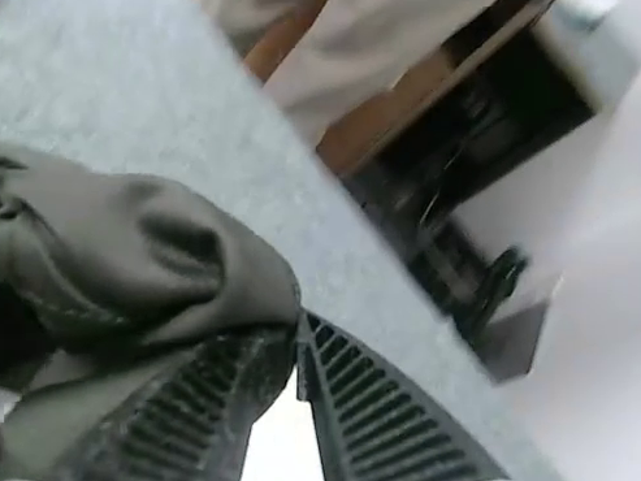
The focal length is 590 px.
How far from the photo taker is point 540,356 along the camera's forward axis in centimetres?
123.8

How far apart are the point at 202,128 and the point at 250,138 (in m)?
0.05

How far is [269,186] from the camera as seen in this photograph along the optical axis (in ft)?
1.85

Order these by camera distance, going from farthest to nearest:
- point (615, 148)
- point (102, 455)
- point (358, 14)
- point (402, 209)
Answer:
1. point (402, 209)
2. point (615, 148)
3. point (358, 14)
4. point (102, 455)

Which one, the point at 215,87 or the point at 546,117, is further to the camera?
the point at 546,117

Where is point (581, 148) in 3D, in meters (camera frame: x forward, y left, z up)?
(1.414, -0.630, 0.221)

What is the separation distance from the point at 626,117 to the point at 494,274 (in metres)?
0.49

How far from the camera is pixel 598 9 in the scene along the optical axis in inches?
53.74

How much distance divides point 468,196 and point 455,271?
212 mm

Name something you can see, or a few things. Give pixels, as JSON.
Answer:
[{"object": "olive shirt", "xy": [117, 250]}]

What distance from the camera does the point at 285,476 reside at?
1.339ft

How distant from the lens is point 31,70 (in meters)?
0.47

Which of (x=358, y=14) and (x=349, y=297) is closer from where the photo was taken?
(x=349, y=297)

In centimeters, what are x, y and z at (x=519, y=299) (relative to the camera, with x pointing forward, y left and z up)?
(149.5, -50.5, -15.0)

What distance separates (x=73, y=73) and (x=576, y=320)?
42.71 inches

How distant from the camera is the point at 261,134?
0.59 metres

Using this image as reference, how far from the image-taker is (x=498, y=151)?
5.019 feet

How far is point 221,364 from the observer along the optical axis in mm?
112
